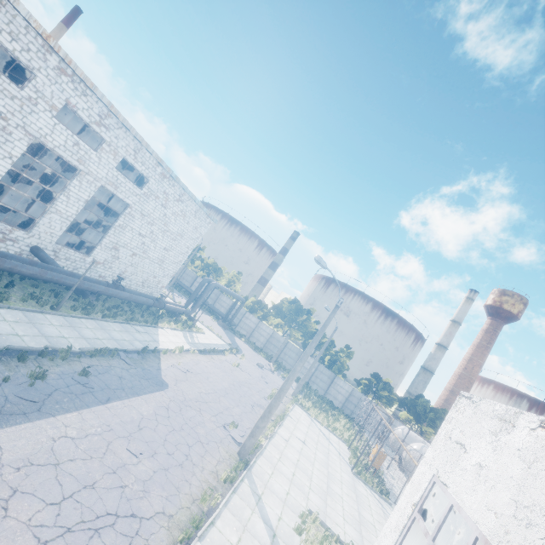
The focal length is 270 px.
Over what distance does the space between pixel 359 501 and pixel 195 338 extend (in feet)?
58.1

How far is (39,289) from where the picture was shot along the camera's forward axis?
15438 millimetres

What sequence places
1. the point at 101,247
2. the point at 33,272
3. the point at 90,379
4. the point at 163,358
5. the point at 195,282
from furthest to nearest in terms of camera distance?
the point at 195,282 → the point at 101,247 → the point at 163,358 → the point at 33,272 → the point at 90,379

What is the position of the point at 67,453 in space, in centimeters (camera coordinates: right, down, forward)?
(-576, 509, 766)

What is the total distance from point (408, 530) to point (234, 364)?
754 inches

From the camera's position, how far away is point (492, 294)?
6900 centimetres

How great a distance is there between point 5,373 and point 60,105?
14.4m

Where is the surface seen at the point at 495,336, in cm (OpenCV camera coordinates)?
(5363, 1548, 6562)

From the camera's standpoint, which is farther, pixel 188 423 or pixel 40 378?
pixel 188 423

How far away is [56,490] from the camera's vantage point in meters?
6.62

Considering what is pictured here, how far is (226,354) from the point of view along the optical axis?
90.6ft

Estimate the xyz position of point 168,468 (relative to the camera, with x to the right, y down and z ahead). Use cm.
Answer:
(-361, 680, 944)

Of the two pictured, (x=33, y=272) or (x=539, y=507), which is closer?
(x=539, y=507)

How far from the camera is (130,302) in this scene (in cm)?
2219

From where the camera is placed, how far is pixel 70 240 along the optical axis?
23.3 metres

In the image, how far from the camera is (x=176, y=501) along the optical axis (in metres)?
8.45

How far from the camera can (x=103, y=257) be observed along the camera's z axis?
882 inches

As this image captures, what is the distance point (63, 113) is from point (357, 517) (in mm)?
40876

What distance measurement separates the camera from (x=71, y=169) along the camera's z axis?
84.1ft

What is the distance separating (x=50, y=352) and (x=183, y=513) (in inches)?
319

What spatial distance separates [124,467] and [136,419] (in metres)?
2.44

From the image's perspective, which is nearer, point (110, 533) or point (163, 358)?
point (110, 533)

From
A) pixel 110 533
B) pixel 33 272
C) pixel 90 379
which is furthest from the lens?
pixel 33 272
